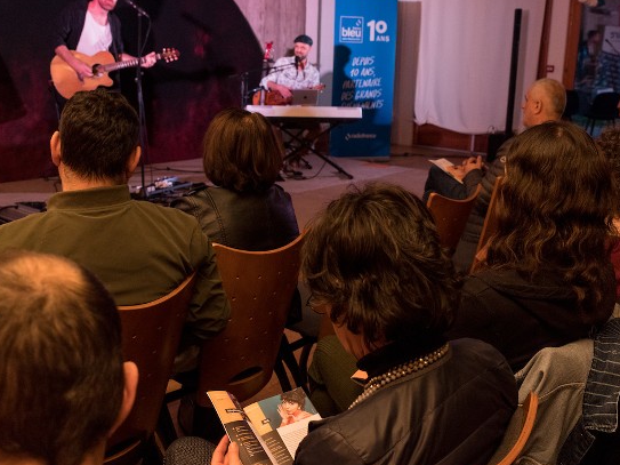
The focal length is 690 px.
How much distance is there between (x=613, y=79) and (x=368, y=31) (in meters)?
3.26

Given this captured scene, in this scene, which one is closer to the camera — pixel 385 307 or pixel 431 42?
pixel 385 307

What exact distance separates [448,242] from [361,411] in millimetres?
2123

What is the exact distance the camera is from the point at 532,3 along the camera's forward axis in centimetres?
906

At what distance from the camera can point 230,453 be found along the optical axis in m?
1.21

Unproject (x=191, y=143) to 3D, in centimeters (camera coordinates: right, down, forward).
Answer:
(-138, -104, 812)

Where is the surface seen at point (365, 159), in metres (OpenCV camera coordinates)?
(0.75, -0.98, 9.17)

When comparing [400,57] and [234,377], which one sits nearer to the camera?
[234,377]

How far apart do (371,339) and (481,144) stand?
9309 millimetres

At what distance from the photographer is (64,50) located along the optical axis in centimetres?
615

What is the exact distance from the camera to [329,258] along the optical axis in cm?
119

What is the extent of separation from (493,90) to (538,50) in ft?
2.60

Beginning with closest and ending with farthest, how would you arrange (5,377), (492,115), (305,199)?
(5,377), (305,199), (492,115)

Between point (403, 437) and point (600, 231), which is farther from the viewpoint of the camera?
point (600, 231)

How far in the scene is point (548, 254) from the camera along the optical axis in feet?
5.08

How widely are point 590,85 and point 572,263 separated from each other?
825 centimetres

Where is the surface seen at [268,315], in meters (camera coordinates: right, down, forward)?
(-0.12, 0.25, 2.11)

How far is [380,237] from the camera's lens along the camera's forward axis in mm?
1153

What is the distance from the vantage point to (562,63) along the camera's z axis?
29.5ft

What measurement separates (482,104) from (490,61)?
605mm

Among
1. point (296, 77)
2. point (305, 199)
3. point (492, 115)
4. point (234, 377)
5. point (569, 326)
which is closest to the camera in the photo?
point (569, 326)

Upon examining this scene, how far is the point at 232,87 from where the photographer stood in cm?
837

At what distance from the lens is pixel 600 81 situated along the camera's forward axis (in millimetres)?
8862
